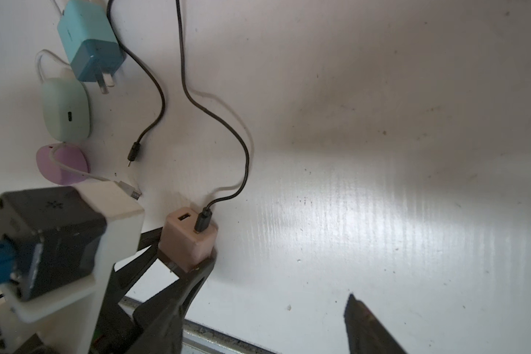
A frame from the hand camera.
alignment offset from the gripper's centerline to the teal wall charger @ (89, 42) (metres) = left by 0.137, then up by 0.090
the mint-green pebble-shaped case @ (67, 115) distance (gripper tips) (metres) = 0.262
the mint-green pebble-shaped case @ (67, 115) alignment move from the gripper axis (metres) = left by 0.192, then up by 0.032
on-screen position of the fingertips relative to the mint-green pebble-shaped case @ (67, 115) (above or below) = below
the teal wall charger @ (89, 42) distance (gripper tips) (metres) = 0.225
